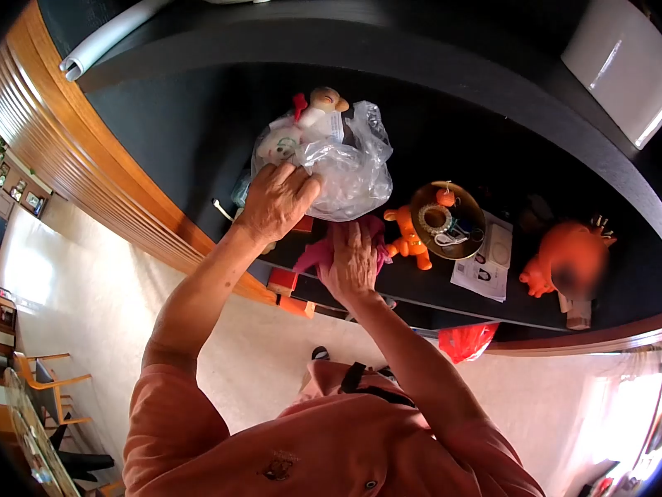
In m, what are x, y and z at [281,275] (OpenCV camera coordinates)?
(-0.177, 0.098, 0.890)

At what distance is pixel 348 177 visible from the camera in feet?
1.090

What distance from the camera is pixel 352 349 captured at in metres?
1.458

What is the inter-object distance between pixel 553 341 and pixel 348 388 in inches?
28.13

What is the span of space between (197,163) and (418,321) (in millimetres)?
869

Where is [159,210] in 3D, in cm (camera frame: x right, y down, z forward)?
(-24.3, -5.2, 29.9)

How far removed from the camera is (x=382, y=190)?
13.21 inches

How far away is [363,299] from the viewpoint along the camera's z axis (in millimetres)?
424

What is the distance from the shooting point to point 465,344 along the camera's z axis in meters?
0.674

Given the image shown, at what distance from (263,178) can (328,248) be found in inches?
8.57

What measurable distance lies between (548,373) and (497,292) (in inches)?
70.33

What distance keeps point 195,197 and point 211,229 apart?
0.300ft

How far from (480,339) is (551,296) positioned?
0.293 metres

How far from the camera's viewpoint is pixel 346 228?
0.500 metres

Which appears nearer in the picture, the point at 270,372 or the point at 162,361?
the point at 162,361

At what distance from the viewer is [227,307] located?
139.2cm

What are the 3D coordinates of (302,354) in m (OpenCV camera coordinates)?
(-0.169, 0.629, 1.414)

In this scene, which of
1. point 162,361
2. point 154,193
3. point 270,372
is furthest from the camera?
point 270,372

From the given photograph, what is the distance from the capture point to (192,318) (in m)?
0.298

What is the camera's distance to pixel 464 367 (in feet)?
4.117

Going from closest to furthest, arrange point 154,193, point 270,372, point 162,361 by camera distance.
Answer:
1. point 162,361
2. point 154,193
3. point 270,372
